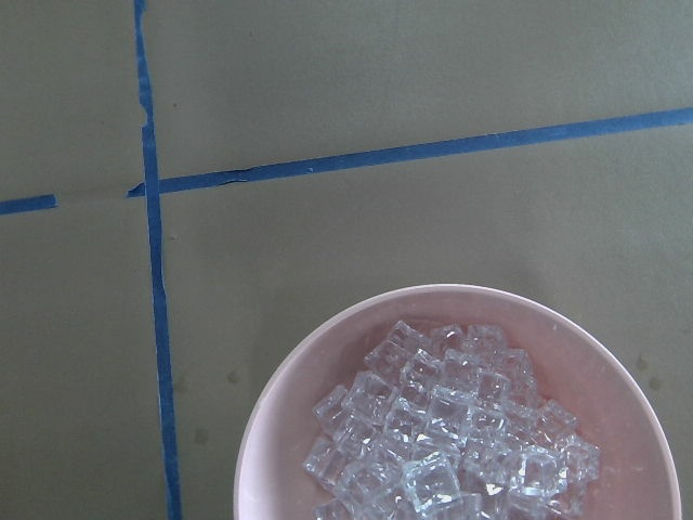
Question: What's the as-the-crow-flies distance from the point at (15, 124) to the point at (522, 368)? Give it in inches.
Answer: Approx. 15.4 inches.

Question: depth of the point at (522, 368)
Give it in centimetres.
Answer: Approx. 28.9 centimetres.

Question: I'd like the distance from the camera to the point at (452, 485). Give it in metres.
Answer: Approx. 0.276 metres.

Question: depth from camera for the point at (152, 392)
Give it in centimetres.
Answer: Approx. 34.6 centimetres.

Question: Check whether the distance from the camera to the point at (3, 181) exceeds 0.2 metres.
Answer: Yep.

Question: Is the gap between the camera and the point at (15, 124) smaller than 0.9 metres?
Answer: Yep.

